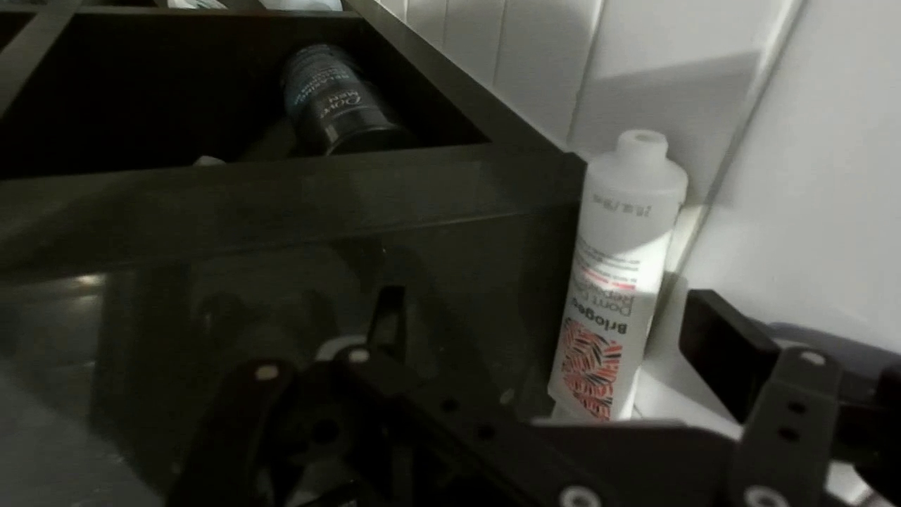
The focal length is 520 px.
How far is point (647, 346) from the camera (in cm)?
19.0
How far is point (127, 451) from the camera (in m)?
0.17
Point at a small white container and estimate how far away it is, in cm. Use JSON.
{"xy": [636, 182], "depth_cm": 14.6}
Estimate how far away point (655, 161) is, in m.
0.15
